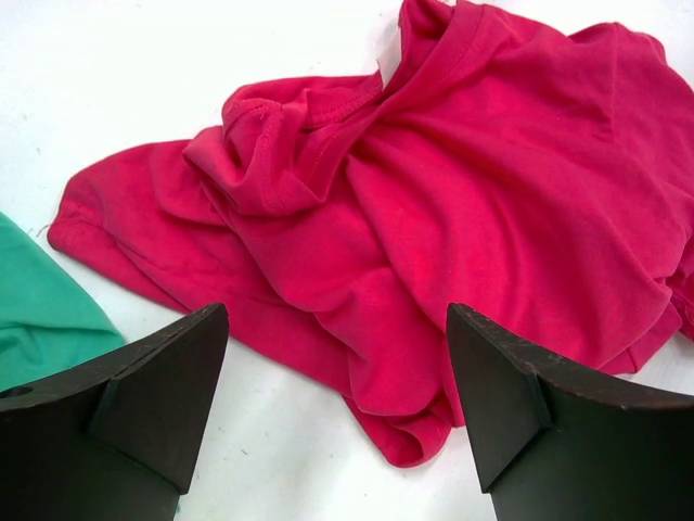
In the real scene, point x=529, y=56 and point x=280, y=372 are separated by 10.2 inches, point to point.
In the real scene, point x=339, y=279 and point x=324, y=358 are separated by 2.1 inches, point to point.
In the real scene, point x=390, y=195 and point x=375, y=302 are separated by 2.4 inches, point to point.
From where the picture was taken, point x=339, y=279 is about 9.2 inches away.
From the lens, point x=280, y=372 is about 10.4 inches away.
